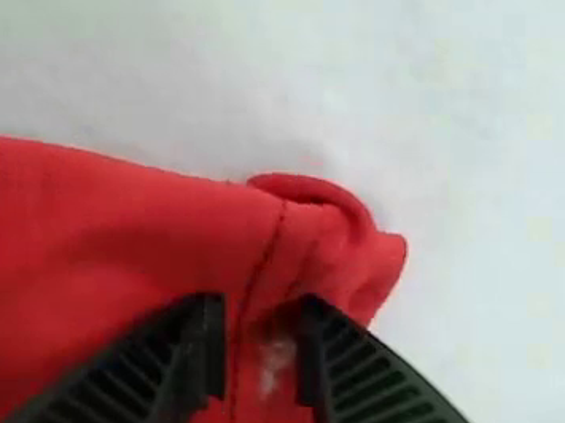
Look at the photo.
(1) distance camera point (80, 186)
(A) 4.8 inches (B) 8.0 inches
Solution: (A)
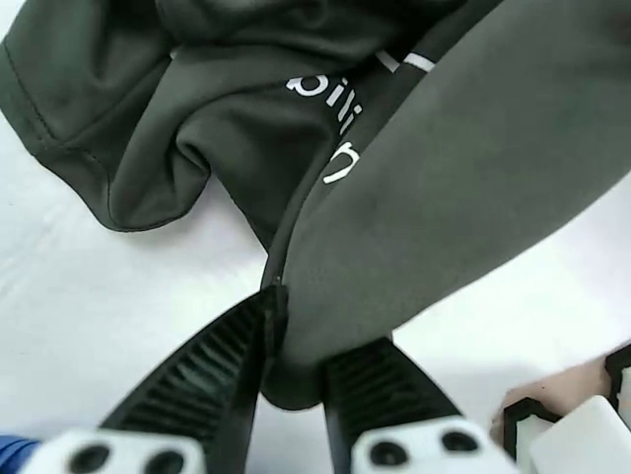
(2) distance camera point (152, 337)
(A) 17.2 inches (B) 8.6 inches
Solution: (B)
